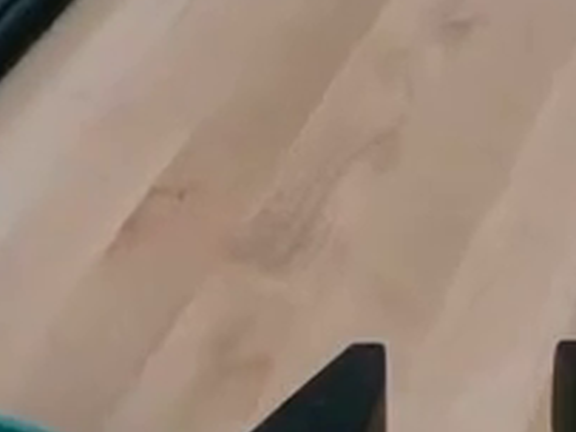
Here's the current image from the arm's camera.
1. What depth would a depth sensor at the camera report for point (x=211, y=262)?
The camera is 381 mm from point (x=211, y=262).
2. Which is closer: point (x=12, y=137), point (x=497, y=405)?
Point (x=497, y=405) is closer to the camera.
3. Which has the larger depth value, point (x=273, y=297) or point (x=157, y=78)?
Point (x=157, y=78) is farther.
4. Let me know the depth of point (x=151, y=416).
Point (x=151, y=416) sits about 345 mm away.
5. Please report the distance between the lens and point (x=319, y=225).
Its depth is about 381 mm.
6. Calculate the distance from point (x=12, y=137) to point (x=151, y=416).
It's about 170 mm.
